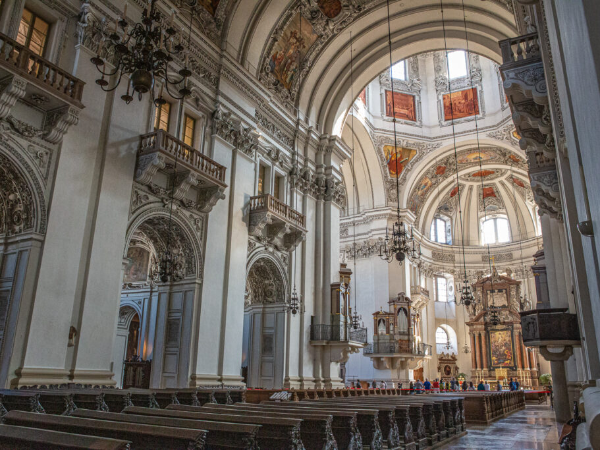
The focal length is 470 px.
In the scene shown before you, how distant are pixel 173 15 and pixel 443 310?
2715 centimetres

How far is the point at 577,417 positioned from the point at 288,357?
36.0 feet

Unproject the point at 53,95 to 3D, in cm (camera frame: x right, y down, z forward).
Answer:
(-424, -222, 807)

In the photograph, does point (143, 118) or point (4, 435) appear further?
point (143, 118)

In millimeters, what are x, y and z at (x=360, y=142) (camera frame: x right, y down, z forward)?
(3053, -4150, 23815)

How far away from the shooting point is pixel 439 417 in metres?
8.38

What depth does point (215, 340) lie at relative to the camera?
38.5ft

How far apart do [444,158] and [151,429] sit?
84.1 feet

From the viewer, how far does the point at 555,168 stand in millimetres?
9461

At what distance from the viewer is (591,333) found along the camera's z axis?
4616 millimetres

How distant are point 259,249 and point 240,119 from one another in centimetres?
386

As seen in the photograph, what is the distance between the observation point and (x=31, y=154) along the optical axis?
820cm

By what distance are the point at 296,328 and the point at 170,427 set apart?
12.1 meters

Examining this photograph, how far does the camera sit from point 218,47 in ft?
43.0

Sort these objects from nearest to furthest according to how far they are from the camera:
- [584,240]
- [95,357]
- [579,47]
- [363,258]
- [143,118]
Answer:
[579,47], [584,240], [95,357], [143,118], [363,258]

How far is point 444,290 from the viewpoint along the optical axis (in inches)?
1235

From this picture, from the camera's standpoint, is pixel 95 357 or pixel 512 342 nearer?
pixel 95 357

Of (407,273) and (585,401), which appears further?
(407,273)

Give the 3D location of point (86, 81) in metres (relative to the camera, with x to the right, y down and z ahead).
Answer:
(-4.22, -2.84, 9.28)

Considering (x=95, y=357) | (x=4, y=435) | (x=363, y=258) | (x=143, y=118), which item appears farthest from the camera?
(x=363, y=258)

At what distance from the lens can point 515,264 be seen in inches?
1195

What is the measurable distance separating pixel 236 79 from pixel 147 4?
13.8 feet

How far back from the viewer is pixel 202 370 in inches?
440
